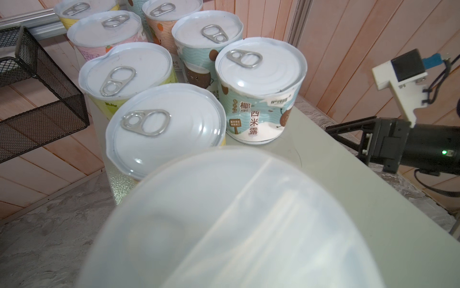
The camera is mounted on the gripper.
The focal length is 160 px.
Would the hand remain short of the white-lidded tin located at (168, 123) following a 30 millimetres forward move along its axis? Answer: Yes.
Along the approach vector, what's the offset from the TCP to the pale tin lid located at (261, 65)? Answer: 90 millimetres.
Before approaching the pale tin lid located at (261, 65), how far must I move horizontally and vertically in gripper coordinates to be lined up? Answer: 32 millimetres to the right, 85 millimetres up.
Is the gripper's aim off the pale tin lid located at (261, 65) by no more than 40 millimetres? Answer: No.
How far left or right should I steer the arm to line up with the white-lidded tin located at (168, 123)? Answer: 36 millimetres to the left.
